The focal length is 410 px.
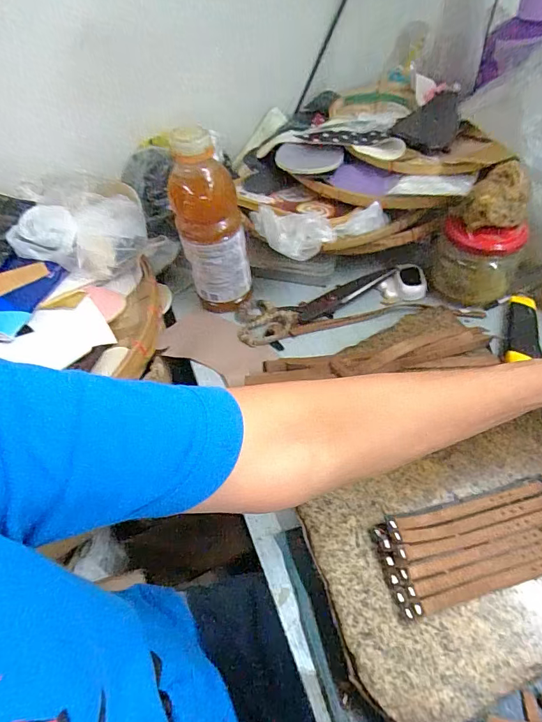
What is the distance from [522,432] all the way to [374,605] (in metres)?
0.205

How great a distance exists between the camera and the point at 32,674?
178 millimetres

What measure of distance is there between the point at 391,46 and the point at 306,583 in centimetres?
80.4

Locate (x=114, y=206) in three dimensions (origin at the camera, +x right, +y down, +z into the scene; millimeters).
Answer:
(-192, -192, 557)

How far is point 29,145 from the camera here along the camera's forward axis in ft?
1.913

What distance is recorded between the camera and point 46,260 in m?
0.538

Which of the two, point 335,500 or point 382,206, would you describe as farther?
point 382,206

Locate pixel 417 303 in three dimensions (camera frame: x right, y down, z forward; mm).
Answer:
(189, -68, 497)

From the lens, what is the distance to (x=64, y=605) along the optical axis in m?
0.209

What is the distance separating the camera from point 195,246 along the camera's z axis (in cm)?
46.5

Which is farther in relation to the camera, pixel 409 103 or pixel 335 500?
pixel 409 103

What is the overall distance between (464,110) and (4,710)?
64.2 centimetres

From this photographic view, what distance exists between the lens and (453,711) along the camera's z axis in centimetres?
23.0

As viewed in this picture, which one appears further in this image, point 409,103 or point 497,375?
point 409,103

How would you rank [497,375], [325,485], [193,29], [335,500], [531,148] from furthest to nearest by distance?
[193,29] > [531,148] > [335,500] > [497,375] > [325,485]

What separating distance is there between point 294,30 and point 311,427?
621 millimetres

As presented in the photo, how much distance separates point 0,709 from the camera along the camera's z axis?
16.3 cm

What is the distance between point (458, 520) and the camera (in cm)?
30.0

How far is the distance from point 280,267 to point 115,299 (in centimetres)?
21.3

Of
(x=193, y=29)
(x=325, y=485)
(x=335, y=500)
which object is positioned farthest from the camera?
(x=193, y=29)

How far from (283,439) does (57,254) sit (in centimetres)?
43.5

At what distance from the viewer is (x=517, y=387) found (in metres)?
0.277

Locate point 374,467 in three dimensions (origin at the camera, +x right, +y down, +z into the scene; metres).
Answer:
(0.071, 0.072, 0.258)
